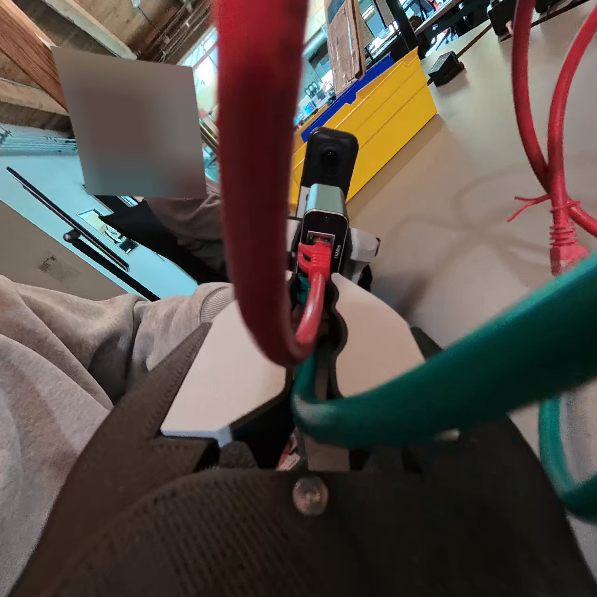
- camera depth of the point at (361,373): 79 millimeters.
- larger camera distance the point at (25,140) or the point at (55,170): The point at (55,170).
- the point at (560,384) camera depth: 35 millimeters.
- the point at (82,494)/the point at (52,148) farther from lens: The point at (52,148).
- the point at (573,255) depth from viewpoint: 138 millimeters.
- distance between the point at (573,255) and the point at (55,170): 6063 millimeters.
